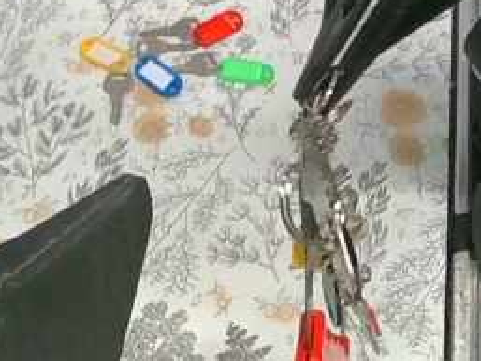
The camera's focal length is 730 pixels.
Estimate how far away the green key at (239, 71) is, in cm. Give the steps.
True size: about 4.6 cm
Edge pixels: (220, 69), (273, 75)
Apparent size = sqrt((273 - 220)^2 + (75 - 69)^2) = 53 px
Distance from the camera = focal length * true size / apparent size = 730 * 4.6 / 53 = 63.4 cm
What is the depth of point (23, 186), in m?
0.547
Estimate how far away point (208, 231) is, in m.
0.529
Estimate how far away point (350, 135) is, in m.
0.583
